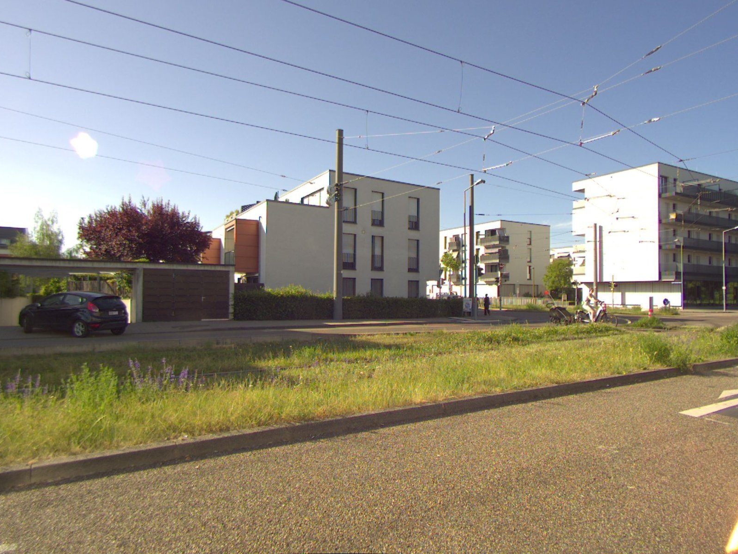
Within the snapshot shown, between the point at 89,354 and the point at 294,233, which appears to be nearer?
the point at 89,354

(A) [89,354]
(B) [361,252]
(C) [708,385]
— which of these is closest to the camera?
(C) [708,385]

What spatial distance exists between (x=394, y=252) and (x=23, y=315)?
22045 mm

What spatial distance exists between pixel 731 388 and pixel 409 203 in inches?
1072

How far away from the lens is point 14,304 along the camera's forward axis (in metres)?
28.5

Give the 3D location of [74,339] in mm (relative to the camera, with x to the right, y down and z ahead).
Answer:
(-8072, 1647, 12053)

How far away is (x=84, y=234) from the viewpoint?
2925 centimetres

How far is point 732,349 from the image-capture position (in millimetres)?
10180

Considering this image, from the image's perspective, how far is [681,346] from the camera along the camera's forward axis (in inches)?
384

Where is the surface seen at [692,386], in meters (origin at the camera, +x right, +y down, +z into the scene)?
(4.84, 1.58, 7.06)

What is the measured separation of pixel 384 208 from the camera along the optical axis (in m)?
31.6

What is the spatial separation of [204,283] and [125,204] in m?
13.4

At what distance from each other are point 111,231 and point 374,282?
16748 millimetres

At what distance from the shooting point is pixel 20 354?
9551 millimetres

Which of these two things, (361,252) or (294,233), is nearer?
(294,233)

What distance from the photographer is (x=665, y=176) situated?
5606cm

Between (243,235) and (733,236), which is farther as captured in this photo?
(733,236)

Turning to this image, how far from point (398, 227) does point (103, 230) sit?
1962 centimetres

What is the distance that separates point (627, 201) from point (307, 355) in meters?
58.7

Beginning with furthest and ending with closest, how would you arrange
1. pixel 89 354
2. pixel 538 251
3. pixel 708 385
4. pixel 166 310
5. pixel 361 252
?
1. pixel 538 251
2. pixel 361 252
3. pixel 166 310
4. pixel 89 354
5. pixel 708 385

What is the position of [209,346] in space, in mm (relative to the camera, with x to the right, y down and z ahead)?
(-4104, 1691, 11428)

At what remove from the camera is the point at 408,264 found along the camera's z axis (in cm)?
3290

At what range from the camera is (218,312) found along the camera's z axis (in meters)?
21.4
